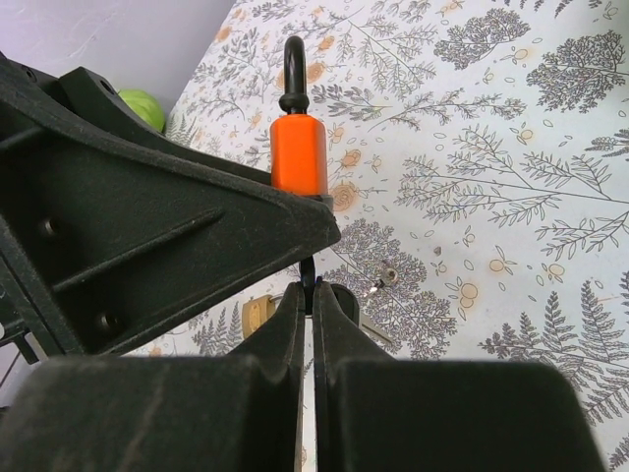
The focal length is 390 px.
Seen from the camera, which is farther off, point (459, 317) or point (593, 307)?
point (459, 317)
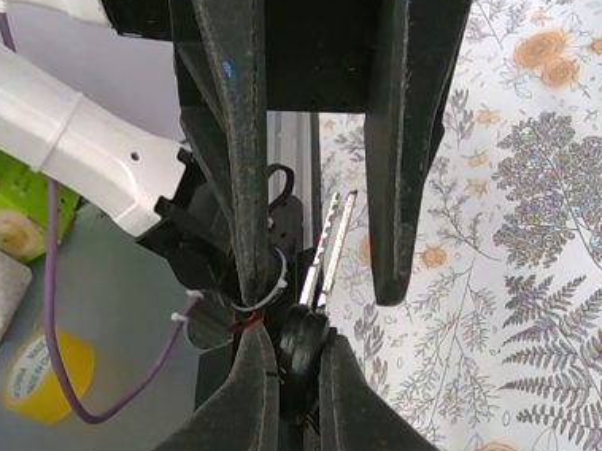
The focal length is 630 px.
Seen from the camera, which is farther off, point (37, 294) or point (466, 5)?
point (37, 294)
